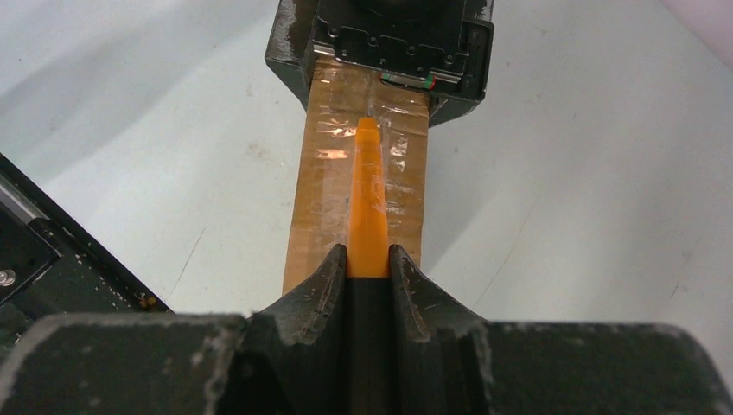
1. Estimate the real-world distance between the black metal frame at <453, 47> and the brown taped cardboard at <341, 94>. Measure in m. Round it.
0.07 m.
